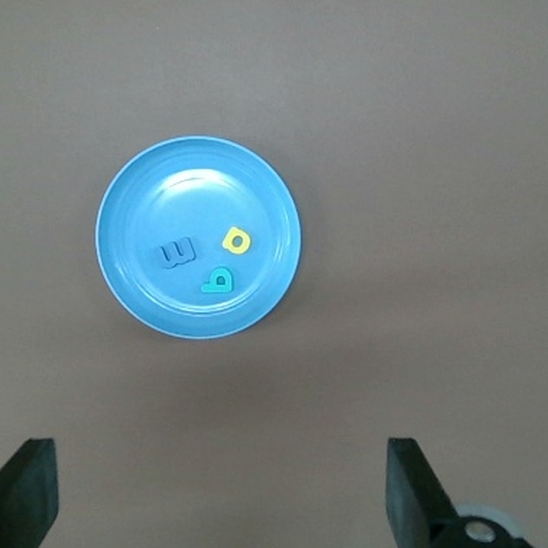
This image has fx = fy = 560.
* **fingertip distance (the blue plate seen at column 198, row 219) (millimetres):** 406
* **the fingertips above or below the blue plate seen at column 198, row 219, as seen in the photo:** below
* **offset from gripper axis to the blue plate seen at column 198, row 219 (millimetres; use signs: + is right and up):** (-50, 47)
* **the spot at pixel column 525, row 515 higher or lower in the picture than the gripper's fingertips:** lower
